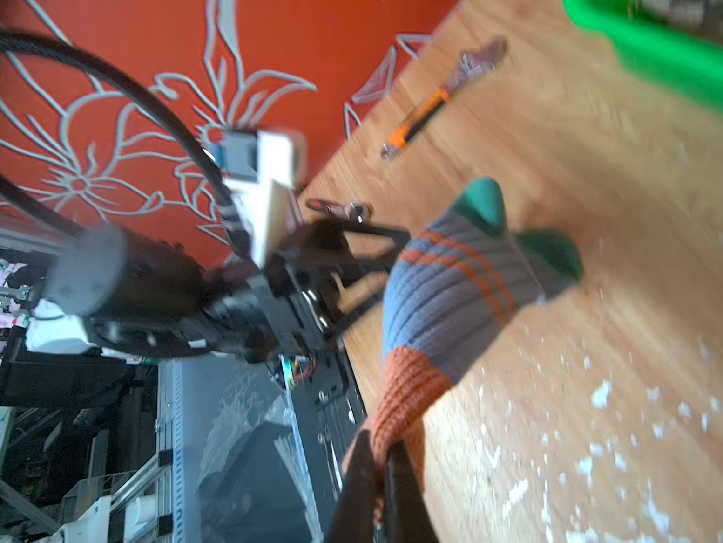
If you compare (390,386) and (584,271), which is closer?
(390,386)

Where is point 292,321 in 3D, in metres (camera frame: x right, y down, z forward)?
(-0.047, 0.032, 0.221)

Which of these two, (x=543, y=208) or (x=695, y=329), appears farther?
(x=543, y=208)

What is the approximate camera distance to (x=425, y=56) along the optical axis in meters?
0.474

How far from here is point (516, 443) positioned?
0.896 ft

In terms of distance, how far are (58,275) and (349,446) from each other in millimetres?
322

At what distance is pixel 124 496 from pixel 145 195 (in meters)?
0.601

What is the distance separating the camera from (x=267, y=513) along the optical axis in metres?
0.454

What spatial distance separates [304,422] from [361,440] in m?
0.402

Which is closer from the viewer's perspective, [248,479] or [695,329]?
[695,329]

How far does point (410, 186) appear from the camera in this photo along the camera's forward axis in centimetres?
43.1

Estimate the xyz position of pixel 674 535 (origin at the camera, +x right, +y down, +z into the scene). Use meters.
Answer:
(0.212, 0.166, 0.199)

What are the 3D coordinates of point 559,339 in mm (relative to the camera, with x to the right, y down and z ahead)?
(179, 57, 270)

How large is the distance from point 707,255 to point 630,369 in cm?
9.9

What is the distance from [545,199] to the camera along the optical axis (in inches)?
12.13

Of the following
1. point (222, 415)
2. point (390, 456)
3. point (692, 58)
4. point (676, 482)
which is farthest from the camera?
point (222, 415)

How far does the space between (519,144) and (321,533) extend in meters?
0.486

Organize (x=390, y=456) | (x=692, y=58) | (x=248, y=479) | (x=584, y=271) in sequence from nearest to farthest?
(x=390, y=456) → (x=692, y=58) → (x=584, y=271) → (x=248, y=479)

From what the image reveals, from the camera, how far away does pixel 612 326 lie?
0.814 ft

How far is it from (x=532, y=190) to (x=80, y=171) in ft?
2.119

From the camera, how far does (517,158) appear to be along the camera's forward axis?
33.9cm

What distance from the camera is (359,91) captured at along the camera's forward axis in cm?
55.9

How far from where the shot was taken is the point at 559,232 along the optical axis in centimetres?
29.2
